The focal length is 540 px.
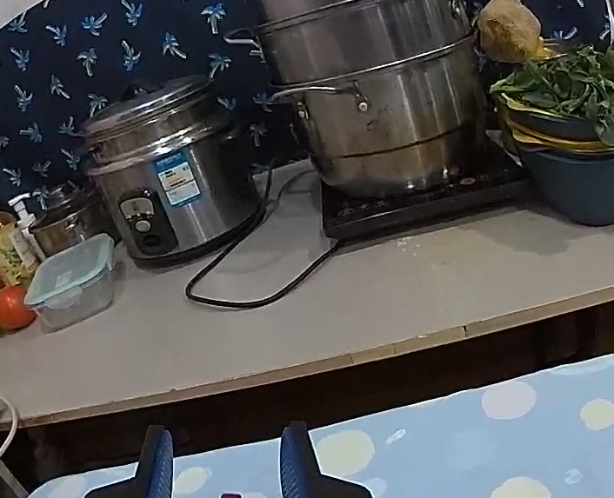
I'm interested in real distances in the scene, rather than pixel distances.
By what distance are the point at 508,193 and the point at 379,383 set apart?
29.8cm

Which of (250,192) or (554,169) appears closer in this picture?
(554,169)

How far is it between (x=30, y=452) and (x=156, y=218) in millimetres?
408

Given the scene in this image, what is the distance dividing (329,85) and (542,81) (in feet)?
0.82

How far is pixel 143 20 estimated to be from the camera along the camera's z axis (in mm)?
919

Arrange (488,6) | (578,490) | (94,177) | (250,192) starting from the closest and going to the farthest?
(578,490), (488,6), (94,177), (250,192)

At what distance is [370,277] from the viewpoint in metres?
0.63

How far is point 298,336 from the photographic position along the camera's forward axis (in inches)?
22.20

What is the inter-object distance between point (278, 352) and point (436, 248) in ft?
0.77

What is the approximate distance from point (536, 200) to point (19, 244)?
2.964 feet

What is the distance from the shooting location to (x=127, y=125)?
0.74 meters

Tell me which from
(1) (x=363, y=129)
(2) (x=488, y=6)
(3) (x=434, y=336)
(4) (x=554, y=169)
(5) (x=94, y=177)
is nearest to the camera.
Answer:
(3) (x=434, y=336)

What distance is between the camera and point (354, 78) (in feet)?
1.99

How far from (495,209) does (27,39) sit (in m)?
0.92

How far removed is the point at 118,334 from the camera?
0.69 m

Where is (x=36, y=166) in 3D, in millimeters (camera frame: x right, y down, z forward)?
(-593, -198, 1083)

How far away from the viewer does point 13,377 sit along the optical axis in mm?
668

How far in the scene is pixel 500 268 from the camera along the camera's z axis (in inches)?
22.34

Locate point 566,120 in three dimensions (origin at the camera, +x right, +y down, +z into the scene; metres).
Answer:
(0.278, -0.141, 0.516)

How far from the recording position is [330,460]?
0.44 m

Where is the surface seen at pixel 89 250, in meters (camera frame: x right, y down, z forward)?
(-0.354, -0.002, 0.831)

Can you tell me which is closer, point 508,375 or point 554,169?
point 554,169

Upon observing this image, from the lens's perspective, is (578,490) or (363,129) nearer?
(578,490)
